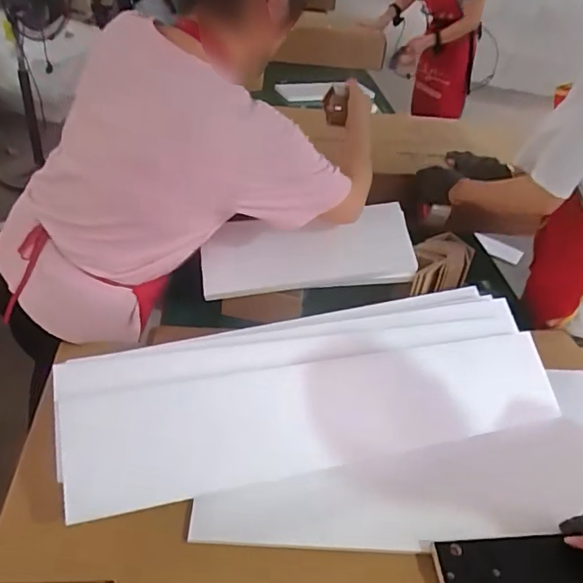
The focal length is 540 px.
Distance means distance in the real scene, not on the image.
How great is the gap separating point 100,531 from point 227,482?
176mm

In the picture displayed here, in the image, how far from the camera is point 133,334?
40.13 inches

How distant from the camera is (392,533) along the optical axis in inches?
30.14

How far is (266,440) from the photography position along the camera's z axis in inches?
30.91

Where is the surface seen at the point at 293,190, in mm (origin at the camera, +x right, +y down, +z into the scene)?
(4, -175, 931)

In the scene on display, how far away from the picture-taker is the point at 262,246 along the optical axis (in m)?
1.07

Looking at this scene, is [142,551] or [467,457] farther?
[467,457]

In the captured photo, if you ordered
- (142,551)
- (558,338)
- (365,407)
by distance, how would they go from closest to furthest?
(142,551) < (365,407) < (558,338)

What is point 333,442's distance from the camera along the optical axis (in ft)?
2.64

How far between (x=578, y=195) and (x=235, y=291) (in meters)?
0.68

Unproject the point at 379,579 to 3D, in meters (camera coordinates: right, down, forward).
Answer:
(0.119, 0.387, 0.719)

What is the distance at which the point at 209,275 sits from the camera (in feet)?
3.41

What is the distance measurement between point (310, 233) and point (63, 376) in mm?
544

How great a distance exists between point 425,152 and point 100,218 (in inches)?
37.92

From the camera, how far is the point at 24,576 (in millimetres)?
664

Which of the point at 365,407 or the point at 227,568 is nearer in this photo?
the point at 227,568

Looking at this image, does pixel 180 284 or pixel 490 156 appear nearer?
pixel 180 284

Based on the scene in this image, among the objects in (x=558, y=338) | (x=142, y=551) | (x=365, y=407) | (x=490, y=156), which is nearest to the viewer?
(x=142, y=551)

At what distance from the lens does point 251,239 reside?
107.9 cm

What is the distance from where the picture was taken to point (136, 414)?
2.460 ft

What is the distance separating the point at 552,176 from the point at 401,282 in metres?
0.35

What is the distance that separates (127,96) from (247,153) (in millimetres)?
271

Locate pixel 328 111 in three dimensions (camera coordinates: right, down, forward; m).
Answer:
(0.085, -0.408, 1.218)
